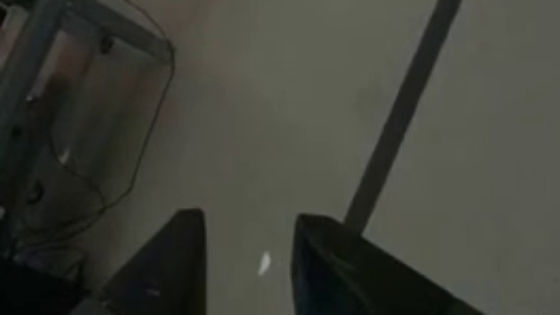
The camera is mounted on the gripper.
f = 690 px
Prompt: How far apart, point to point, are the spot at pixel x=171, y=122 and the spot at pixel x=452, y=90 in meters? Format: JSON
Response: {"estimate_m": 1.17}

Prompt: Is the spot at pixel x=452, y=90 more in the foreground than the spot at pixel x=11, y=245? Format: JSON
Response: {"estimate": true}

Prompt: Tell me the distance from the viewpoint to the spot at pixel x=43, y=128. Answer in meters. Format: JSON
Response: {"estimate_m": 2.83}

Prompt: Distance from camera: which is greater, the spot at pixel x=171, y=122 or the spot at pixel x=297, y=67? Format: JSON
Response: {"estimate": "spot at pixel x=171, y=122"}

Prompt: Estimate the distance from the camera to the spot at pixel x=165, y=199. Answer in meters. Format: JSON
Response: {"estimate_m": 2.38}

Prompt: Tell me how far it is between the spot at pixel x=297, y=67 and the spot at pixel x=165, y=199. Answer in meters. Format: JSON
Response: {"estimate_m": 0.66}

